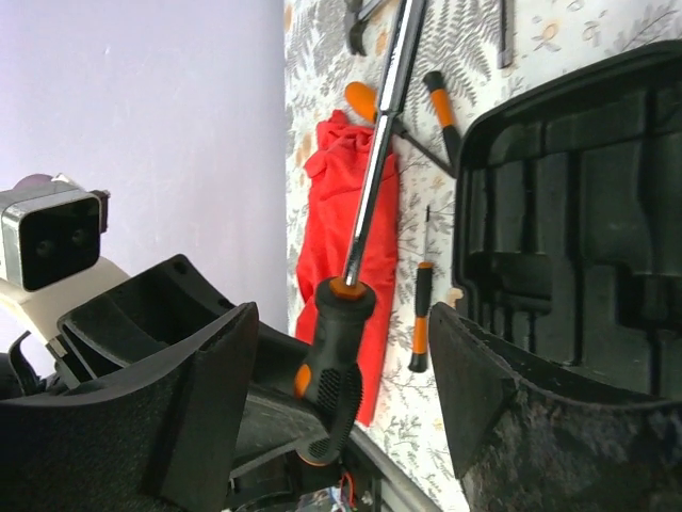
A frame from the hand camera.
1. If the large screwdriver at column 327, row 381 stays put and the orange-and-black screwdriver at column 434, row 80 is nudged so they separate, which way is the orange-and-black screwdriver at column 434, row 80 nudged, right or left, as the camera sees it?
right
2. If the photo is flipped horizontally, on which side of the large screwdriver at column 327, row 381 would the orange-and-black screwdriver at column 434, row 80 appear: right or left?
left
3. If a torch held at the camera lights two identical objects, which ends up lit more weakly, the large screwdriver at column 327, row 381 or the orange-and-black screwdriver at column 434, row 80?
the orange-and-black screwdriver
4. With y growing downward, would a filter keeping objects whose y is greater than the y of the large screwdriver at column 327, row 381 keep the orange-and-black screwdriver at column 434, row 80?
no
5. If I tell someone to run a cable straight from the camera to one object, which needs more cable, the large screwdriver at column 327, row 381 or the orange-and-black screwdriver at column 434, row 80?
the orange-and-black screwdriver
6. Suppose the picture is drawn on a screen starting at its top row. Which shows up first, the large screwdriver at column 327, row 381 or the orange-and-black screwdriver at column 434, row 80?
the orange-and-black screwdriver
